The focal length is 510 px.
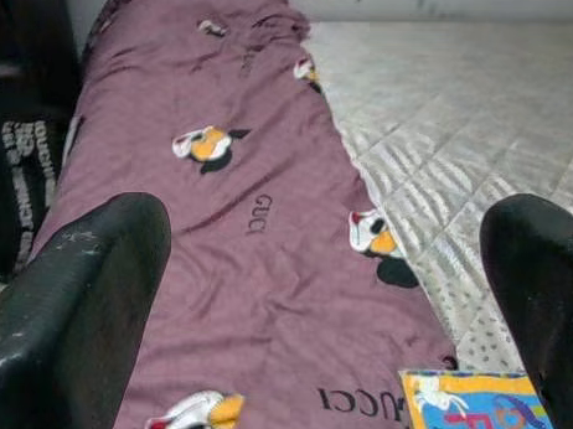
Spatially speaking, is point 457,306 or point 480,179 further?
point 480,179

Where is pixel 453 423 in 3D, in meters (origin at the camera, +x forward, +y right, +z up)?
(0.429, 0.140, -0.176)

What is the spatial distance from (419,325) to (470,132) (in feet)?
1.671

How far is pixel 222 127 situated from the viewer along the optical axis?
83.1 cm

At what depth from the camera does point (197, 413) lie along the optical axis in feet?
1.406

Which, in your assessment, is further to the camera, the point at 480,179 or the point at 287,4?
the point at 287,4

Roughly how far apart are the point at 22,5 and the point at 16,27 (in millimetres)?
50

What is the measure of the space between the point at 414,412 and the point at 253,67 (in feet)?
2.523

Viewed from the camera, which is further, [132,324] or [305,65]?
[305,65]

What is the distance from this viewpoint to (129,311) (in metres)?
0.084

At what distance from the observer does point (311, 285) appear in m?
0.560

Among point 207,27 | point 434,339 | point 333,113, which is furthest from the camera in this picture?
point 207,27

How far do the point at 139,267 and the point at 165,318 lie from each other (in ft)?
1.495

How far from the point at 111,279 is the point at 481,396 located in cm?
45.6

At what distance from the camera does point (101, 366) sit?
0.073 meters

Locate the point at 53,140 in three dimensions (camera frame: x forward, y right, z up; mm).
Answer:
(1068, -491, 156)

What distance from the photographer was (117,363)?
7.9cm

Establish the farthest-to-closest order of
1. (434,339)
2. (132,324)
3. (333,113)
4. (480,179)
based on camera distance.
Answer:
(333,113)
(480,179)
(434,339)
(132,324)

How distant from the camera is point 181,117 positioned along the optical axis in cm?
85.5

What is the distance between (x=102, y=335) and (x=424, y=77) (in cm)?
113.8

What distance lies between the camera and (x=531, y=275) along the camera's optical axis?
8.4cm

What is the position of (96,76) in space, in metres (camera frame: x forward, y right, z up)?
(0.981, -0.372, 0.270)

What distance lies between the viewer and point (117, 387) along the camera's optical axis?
8.0 centimetres
